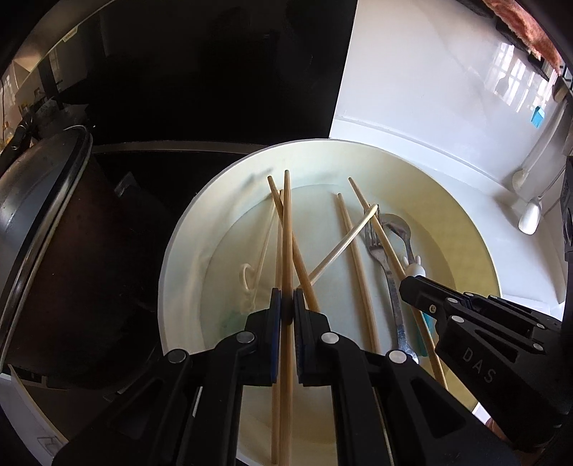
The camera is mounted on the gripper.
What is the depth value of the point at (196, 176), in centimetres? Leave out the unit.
27.8
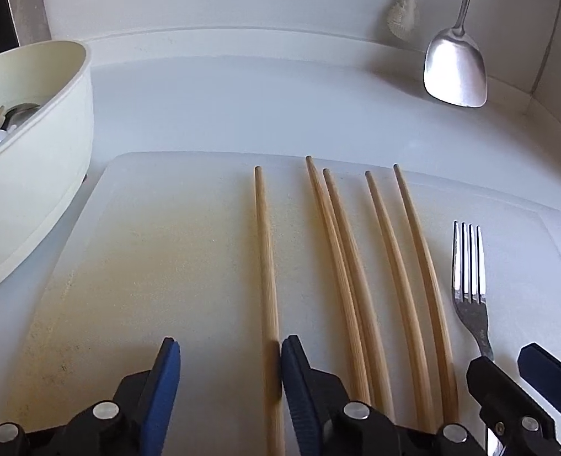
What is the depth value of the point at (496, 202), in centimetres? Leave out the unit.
22.6
